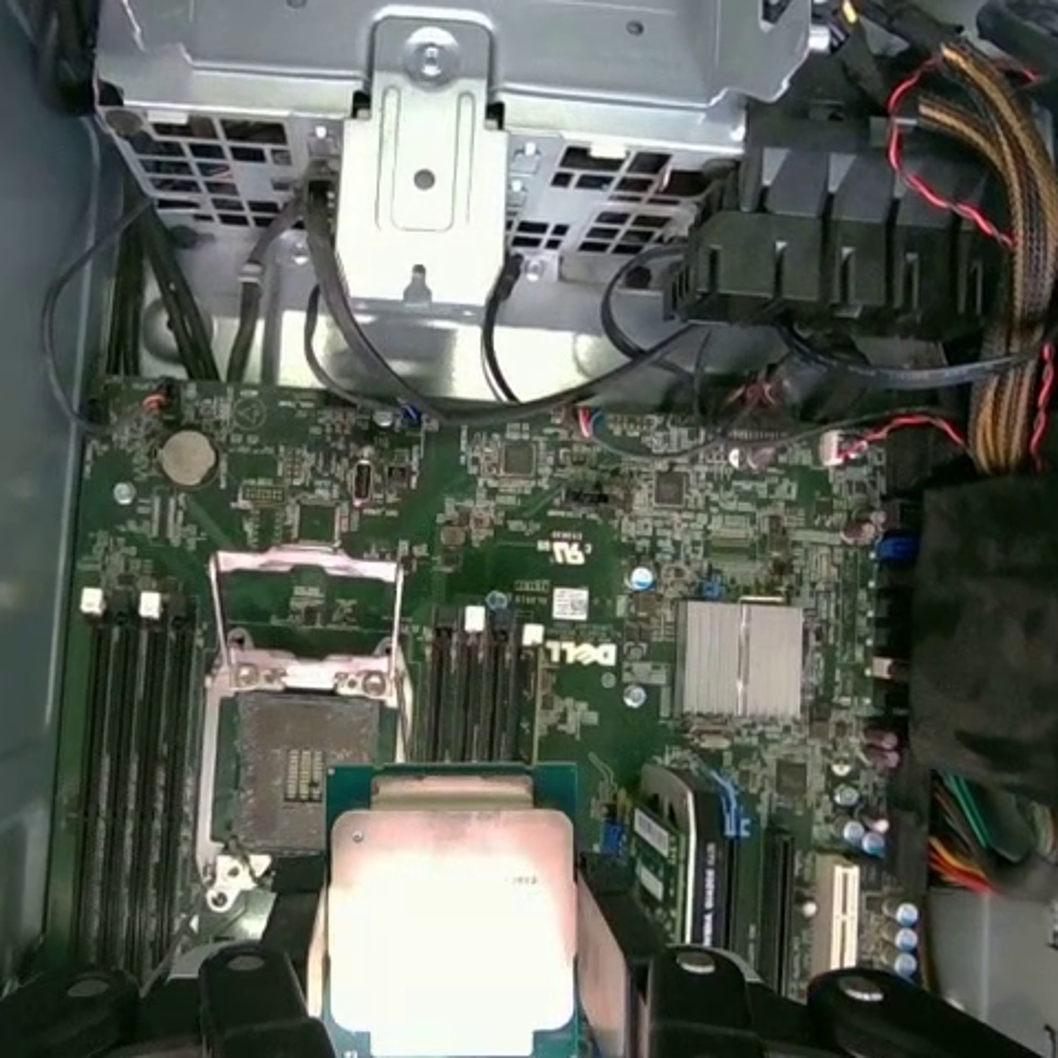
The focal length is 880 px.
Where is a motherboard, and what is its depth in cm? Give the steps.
Position in the image: (320, 583)
Endpoints: (64, 675), (870, 701)
Span in the image = √((870 - 64)² + (701 - 675)²) = 806 px
Physical span ≈ 30.1 cm
Depth = focal length × physical span / span in the image = 880 × 30.1 / 806 = 32.9 cm
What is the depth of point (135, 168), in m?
0.29
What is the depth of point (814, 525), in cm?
33.2
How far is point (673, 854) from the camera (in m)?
0.26
